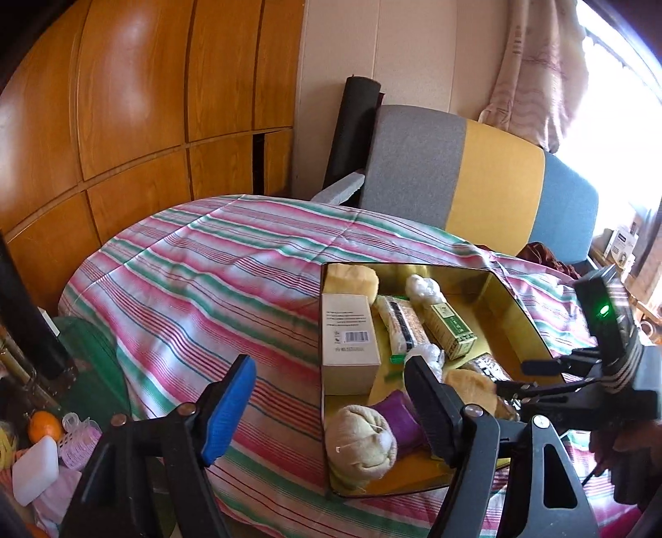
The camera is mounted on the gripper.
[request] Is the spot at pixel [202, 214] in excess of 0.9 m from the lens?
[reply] No
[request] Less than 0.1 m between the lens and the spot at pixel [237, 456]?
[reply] No
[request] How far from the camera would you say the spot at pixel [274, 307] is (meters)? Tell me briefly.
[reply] Its depth is about 0.334 m.
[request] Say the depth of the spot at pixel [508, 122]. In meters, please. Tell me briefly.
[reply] Around 0.743 m.
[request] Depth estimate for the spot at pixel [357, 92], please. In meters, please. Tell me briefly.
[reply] I'd estimate 0.898 m.
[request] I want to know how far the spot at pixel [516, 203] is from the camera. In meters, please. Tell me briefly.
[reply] Roughly 0.780 m.
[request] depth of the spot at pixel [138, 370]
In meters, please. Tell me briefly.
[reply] It's roughly 0.214 m from the lens.
